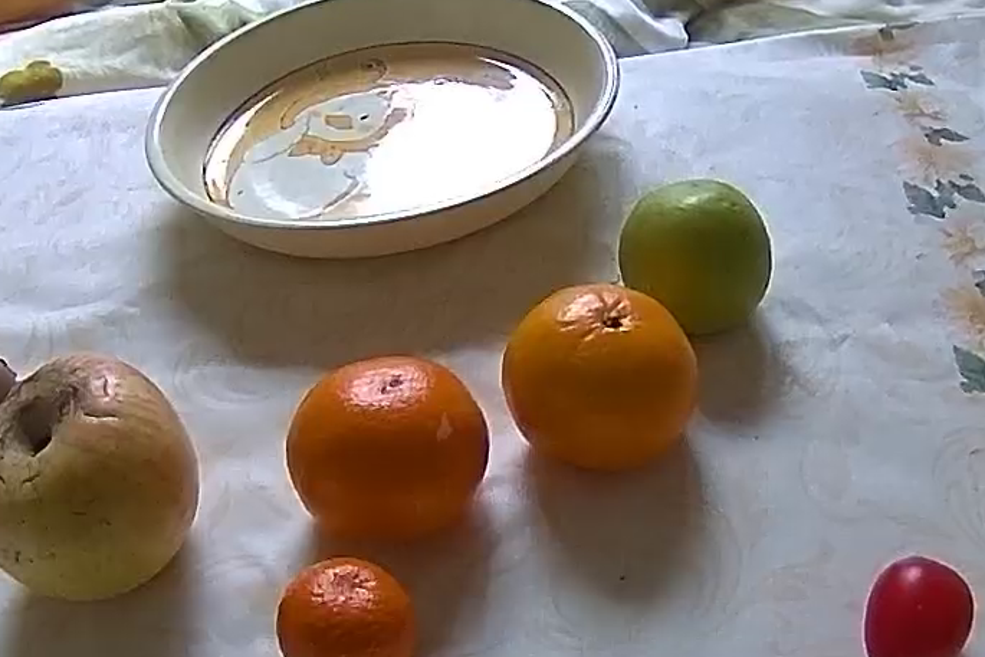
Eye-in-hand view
the mandarin located at 387,446 real width: 58 mm
the green apple located at 690,245 camera range: 341 mm
the mandarin located at 387,446 distance from lens: 290 mm
depth to the brownish apple located at 84,472: 264 mm
